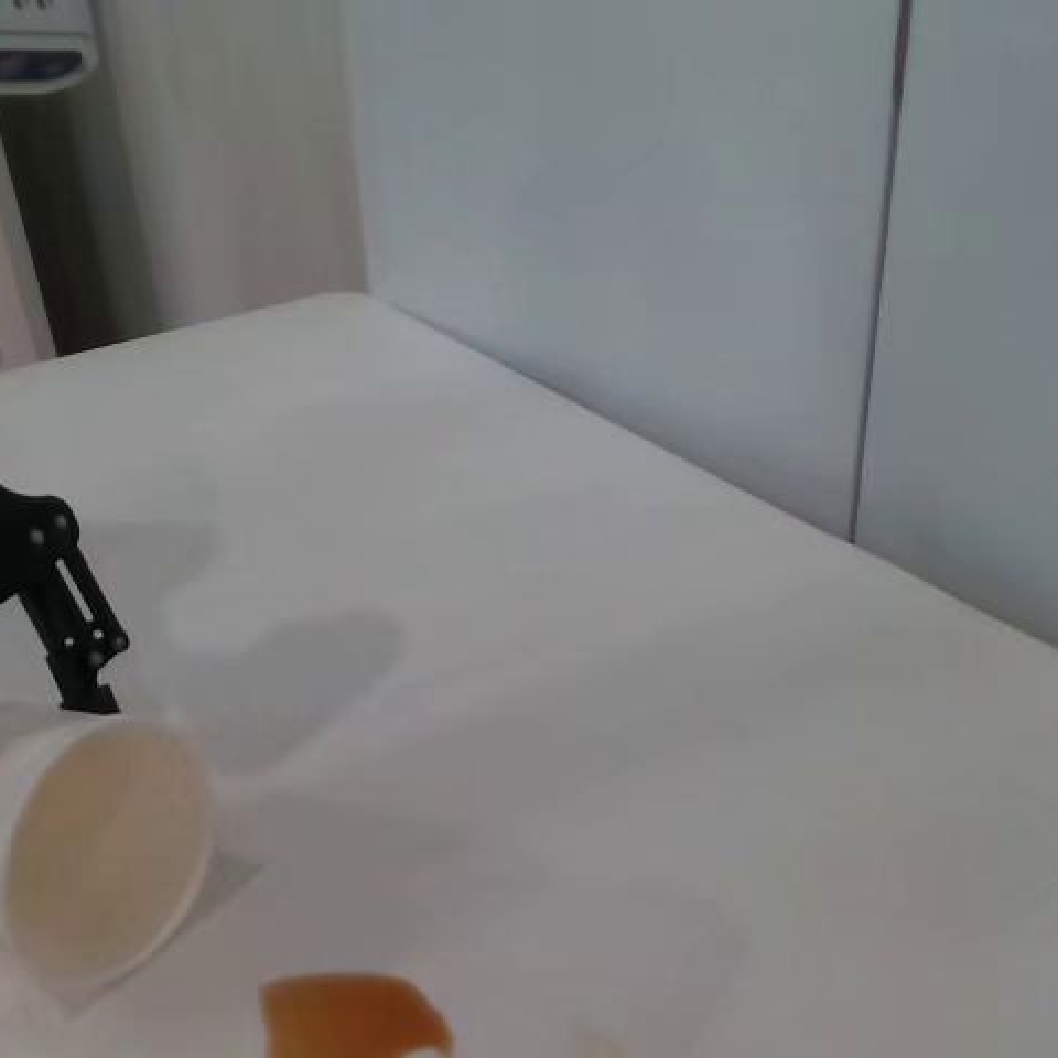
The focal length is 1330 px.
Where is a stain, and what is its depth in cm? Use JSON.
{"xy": [349, 1019], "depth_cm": 37.0}
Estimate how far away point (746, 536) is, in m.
0.599
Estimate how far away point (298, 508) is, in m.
0.642
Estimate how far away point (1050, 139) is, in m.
0.459
